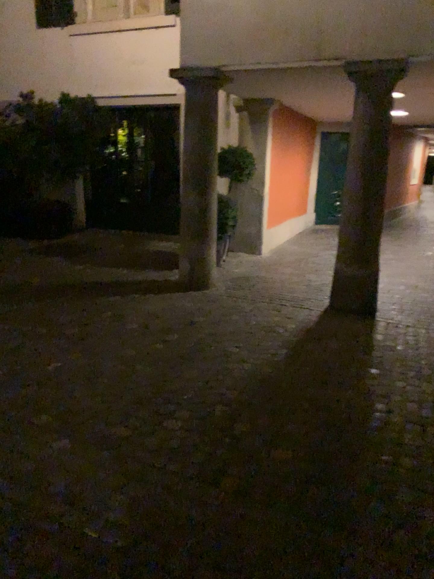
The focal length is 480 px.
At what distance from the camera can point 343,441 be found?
98.8 inches

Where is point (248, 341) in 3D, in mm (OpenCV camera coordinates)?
(259, 463, 3783)

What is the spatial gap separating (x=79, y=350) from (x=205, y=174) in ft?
7.82

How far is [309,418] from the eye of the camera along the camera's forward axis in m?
2.71

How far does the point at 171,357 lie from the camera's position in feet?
11.2

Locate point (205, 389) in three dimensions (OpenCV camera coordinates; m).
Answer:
(-0.07, 0.67, 3.00)

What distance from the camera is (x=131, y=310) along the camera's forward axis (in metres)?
4.37

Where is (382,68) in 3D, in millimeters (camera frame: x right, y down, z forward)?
(1424, -1847, 4090)

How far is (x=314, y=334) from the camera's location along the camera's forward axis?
157 inches

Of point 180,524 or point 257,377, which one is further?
point 257,377

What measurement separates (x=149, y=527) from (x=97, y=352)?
1.74 metres

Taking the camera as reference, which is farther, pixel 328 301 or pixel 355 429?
pixel 328 301

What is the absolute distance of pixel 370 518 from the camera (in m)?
1.99

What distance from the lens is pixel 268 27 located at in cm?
404

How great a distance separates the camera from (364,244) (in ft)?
14.5

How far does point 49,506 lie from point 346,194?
3.60 meters

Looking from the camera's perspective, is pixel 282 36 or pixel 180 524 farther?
pixel 282 36

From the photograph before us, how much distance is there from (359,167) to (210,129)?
5.23ft

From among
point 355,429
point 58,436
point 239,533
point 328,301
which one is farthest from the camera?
point 328,301

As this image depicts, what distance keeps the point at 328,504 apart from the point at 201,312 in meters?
2.52

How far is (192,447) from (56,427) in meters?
0.74

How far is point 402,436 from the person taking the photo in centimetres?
256

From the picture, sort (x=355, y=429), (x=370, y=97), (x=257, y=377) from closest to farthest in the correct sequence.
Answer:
1. (x=355, y=429)
2. (x=257, y=377)
3. (x=370, y=97)
